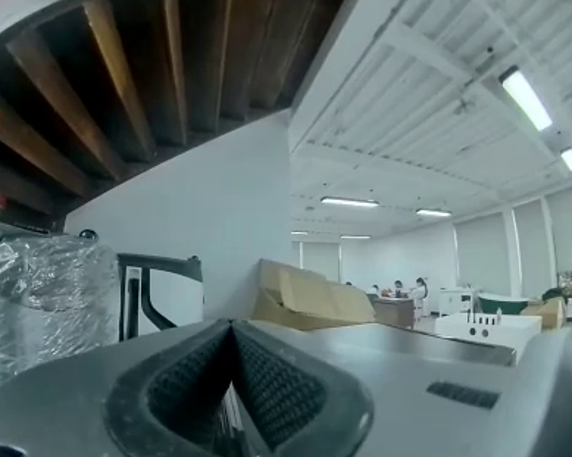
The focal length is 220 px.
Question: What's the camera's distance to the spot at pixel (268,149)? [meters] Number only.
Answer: 1.72

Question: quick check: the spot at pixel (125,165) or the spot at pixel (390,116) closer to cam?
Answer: spot at pixel (125,165)

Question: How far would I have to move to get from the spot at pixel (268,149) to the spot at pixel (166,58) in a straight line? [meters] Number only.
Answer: 1.09

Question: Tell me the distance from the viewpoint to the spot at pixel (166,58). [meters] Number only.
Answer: 0.69

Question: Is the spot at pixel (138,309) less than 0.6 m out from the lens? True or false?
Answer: False

